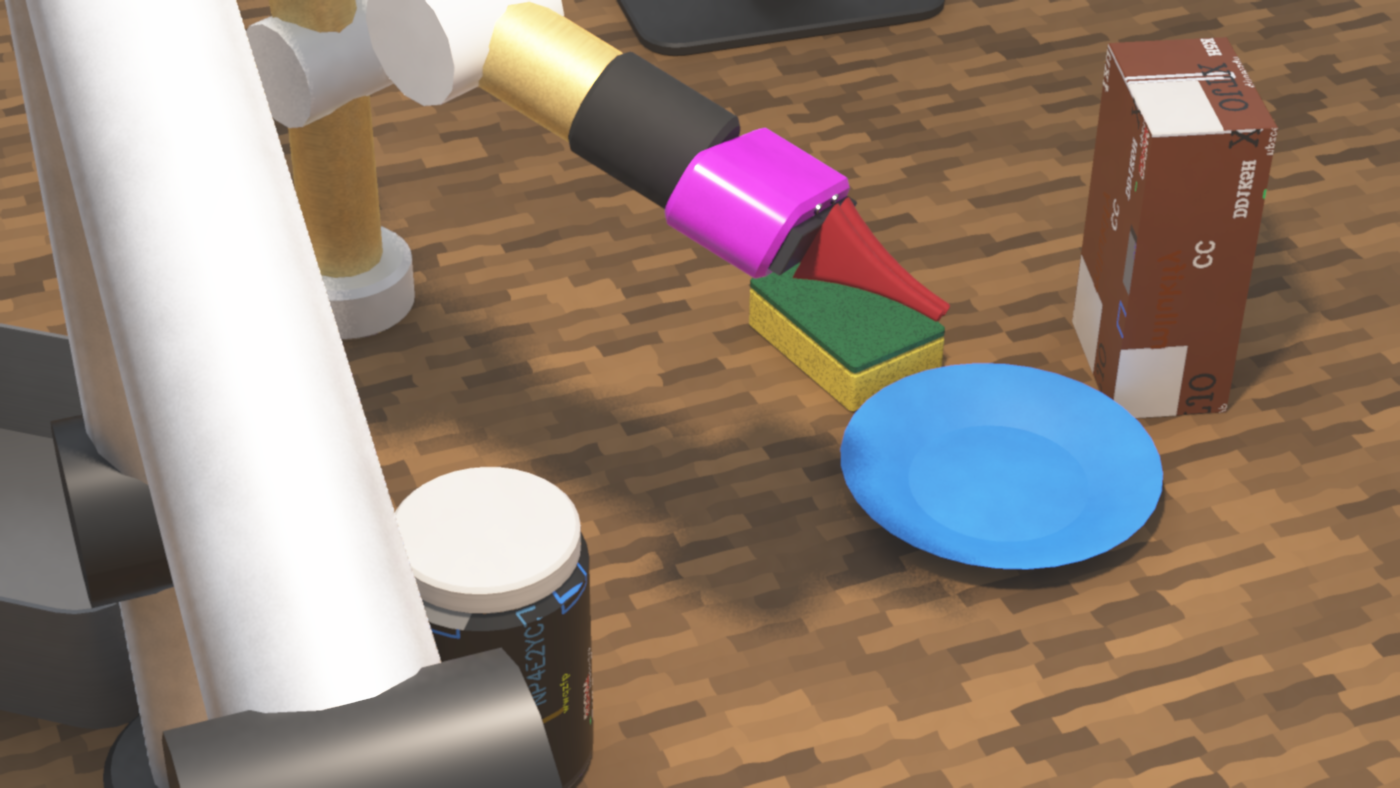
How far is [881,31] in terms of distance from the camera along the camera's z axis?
5.509 feet

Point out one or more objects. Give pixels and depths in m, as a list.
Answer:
- sponge (844, 334): 1.350 m
- plate (1001, 466): 1.308 m

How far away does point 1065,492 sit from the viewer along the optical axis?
129.2cm

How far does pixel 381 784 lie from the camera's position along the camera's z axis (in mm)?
559

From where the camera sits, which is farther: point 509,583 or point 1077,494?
point 1077,494

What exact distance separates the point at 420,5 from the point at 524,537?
0.23 m

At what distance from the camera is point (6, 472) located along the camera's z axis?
1.30 m

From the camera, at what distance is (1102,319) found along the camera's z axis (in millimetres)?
1350

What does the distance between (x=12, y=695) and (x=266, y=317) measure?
58.4 cm

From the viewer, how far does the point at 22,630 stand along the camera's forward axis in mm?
1124

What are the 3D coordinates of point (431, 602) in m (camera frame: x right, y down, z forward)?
(-0.114, 0.089, 1.040)

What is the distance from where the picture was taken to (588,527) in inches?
50.08

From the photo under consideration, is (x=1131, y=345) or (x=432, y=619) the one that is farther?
(x=1131, y=345)

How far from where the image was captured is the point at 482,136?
156.9 centimetres

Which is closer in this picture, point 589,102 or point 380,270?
point 589,102

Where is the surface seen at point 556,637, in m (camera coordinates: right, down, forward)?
(-0.062, 0.105, 1.058)

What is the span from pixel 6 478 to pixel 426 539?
1.136ft

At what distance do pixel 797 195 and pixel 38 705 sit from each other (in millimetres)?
440
